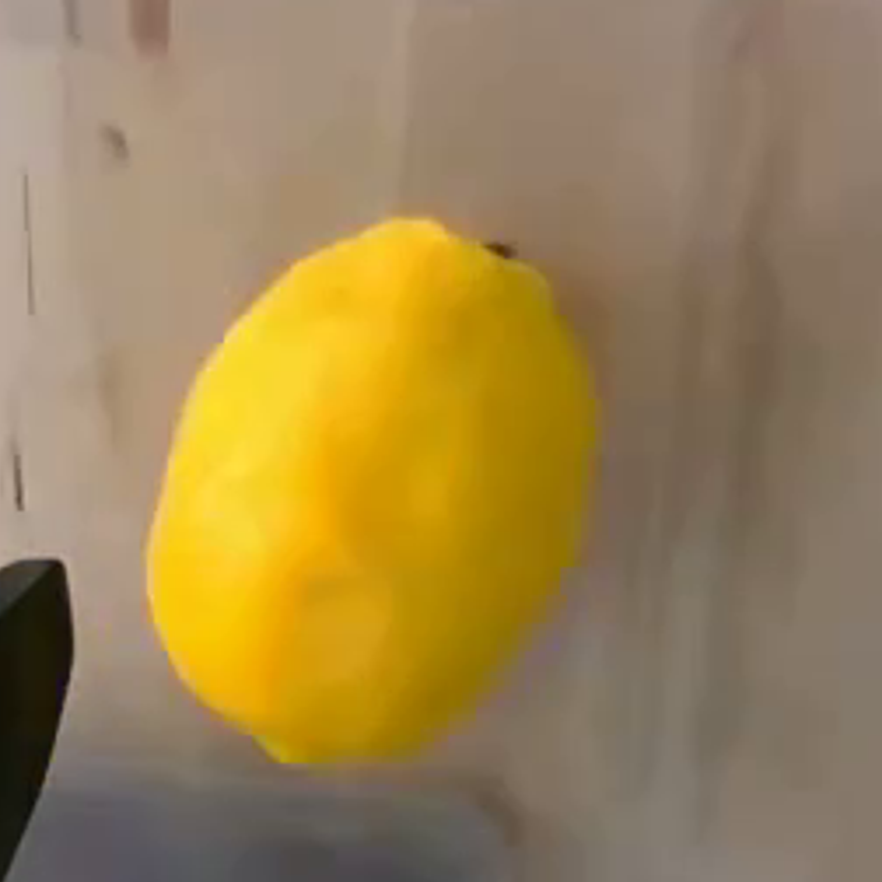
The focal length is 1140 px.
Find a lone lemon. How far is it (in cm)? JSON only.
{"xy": [372, 488], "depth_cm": 14.5}
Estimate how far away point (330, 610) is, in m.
0.144
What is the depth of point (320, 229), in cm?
19.3
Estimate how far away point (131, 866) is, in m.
0.227
